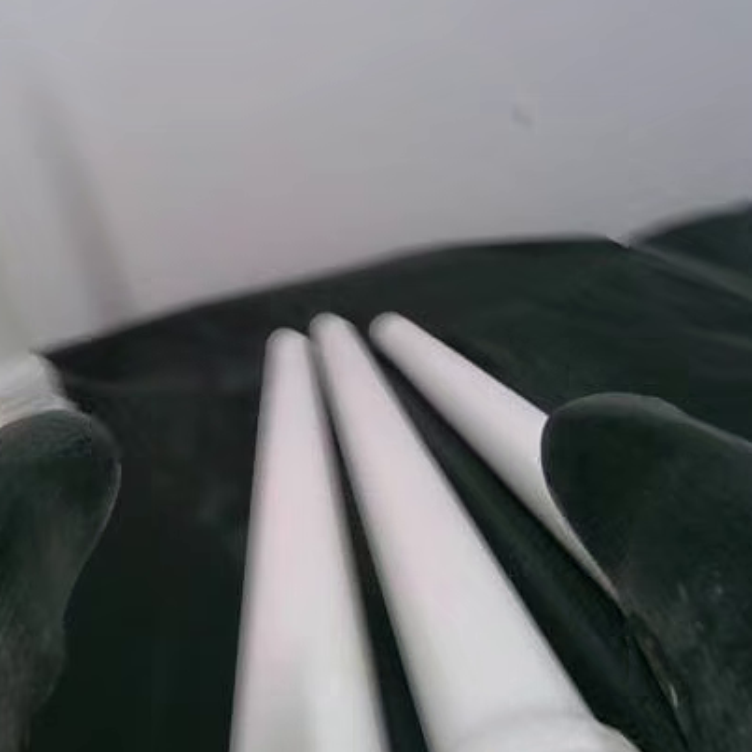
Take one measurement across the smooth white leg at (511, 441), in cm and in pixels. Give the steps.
True span ≈ 3.2 cm
Edge pixels: (487, 464), (543, 412)
Span in pixels = √((543 − 487)² + (464 − 412)²) = 76 px
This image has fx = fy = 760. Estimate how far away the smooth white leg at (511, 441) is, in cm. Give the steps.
Distance from the camera = focal length × true span / span in pixels = 760 × 3.2 / 76 = 32.0 cm
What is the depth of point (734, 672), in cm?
6.8
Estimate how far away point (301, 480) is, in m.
0.294
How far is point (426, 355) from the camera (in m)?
0.418
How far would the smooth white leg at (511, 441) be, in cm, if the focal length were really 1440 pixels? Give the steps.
Distance from the camera = focal length × true span / span in pixels = 1440 × 3.2 / 76 = 60.6 cm
